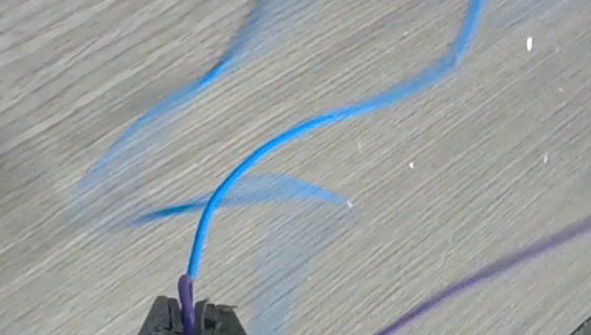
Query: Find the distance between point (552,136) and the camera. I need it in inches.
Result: 13.6 in
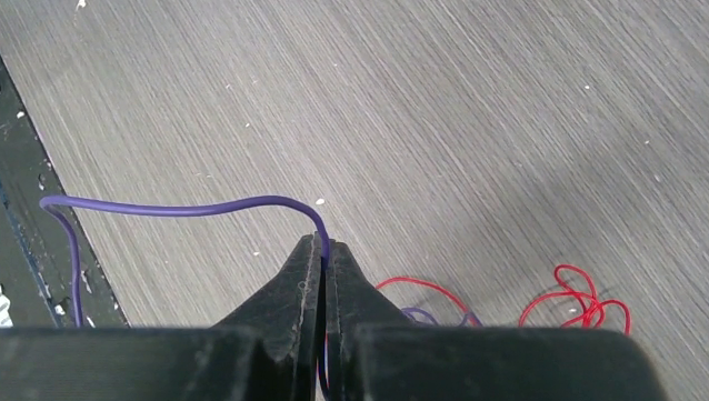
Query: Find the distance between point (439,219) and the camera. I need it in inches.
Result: 12.5 in
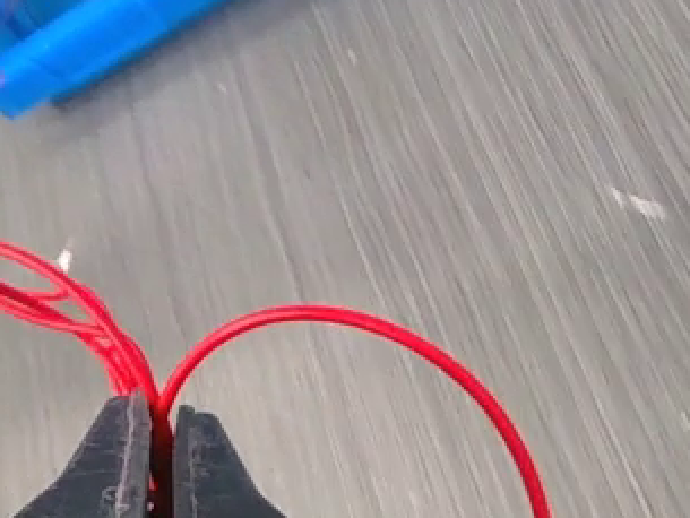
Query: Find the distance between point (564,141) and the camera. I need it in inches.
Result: 17.1 in
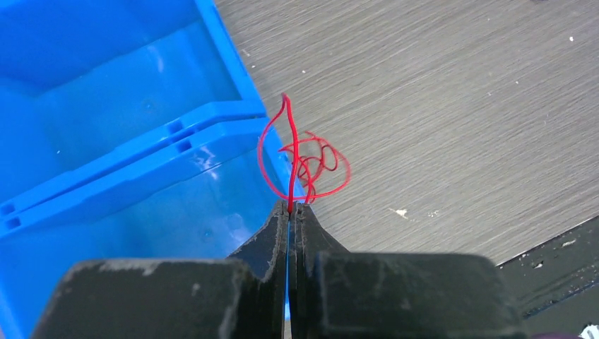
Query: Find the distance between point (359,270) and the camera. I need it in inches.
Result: 1.3 in
